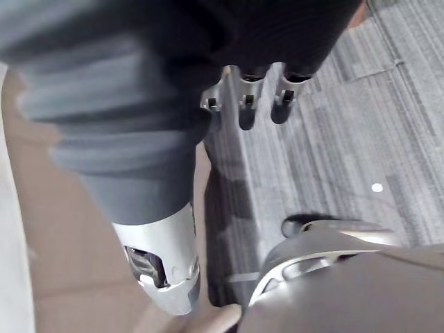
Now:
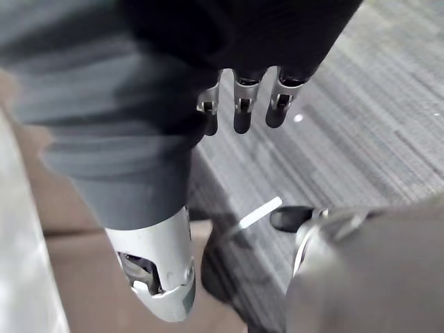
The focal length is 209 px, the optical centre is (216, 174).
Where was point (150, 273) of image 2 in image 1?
on the gripper
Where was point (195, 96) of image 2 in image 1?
on the gripper
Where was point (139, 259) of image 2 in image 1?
on the gripper
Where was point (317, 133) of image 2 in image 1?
[397, 205]
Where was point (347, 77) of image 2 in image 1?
out of view
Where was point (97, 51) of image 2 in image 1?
on the gripper
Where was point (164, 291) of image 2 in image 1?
on the gripper
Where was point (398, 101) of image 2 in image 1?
out of view
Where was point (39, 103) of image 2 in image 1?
on the gripper
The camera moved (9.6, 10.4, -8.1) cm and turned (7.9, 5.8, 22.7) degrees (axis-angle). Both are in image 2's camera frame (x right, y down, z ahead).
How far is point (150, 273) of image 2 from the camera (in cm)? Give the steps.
Same point in image 1: it moves with the camera, so can't triangulate
Depth ≈ 7.3 cm
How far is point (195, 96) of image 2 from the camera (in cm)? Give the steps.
Same point in image 1: it moves with the camera, so can't triangulate
Depth ≈ 5.9 cm
